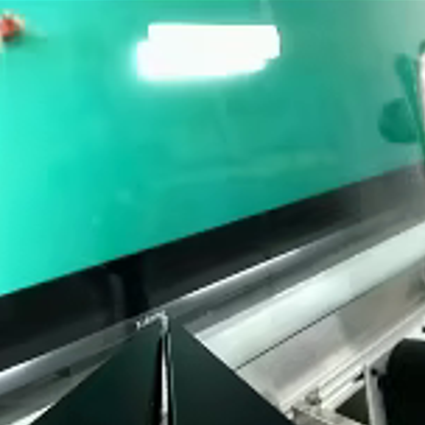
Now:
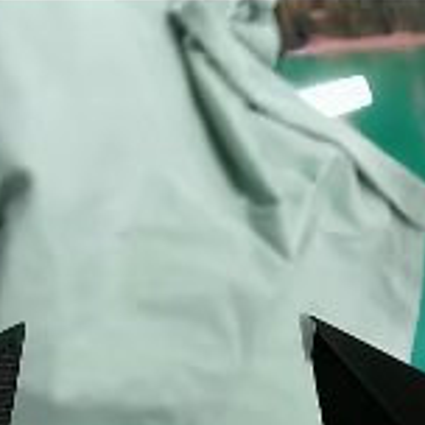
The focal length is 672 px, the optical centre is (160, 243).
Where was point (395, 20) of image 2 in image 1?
out of view
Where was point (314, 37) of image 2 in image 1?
out of view
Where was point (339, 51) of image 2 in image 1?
out of view
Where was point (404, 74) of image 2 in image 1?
out of view
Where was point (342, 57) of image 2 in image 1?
out of view
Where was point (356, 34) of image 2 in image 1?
out of view
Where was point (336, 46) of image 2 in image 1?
out of view
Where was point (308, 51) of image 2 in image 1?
out of view
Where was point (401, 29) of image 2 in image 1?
out of view
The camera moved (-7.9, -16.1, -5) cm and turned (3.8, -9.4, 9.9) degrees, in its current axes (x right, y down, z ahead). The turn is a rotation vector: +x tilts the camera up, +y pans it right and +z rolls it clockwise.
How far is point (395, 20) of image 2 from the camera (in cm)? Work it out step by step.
Same point in image 1: out of view, so can't triangulate
Depth by eye: about 70.5 cm
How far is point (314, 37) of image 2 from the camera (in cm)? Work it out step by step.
Same point in image 1: out of view, so can't triangulate
Depth by eye: about 61.8 cm
